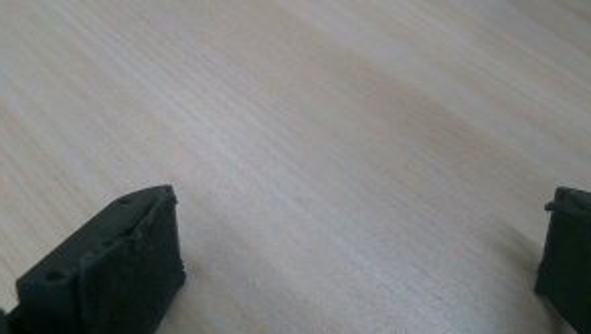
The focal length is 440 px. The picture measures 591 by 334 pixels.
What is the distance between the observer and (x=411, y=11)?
0.146m

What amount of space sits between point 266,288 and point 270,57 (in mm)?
72

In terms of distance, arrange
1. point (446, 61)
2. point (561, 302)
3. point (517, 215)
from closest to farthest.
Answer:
point (561, 302), point (517, 215), point (446, 61)

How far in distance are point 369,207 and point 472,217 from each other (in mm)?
26

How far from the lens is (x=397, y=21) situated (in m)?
0.144

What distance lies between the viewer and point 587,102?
0.125 meters

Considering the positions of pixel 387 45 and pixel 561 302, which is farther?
pixel 387 45

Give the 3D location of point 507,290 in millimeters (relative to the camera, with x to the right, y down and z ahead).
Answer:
(50, 29, 100)

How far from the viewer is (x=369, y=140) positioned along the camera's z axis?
12.2cm

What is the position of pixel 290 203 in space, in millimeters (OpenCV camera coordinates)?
(-1, 9, 114)

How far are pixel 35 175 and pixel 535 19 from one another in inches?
6.28

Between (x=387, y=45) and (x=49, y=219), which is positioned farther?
(x=387, y=45)

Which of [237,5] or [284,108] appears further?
[237,5]

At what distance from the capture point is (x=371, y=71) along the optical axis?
13.4 cm

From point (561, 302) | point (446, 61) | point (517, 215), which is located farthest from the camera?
point (446, 61)

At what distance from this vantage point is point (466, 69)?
0.133m

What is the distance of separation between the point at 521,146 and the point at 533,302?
0.142 ft

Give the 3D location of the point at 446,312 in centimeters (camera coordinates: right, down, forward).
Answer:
(3.5, 3.4, 9.9)

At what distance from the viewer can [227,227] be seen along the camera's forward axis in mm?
112

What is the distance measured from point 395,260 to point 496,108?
5.7cm

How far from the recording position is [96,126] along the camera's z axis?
5.07 inches

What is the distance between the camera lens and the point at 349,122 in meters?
0.125

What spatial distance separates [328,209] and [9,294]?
79 millimetres
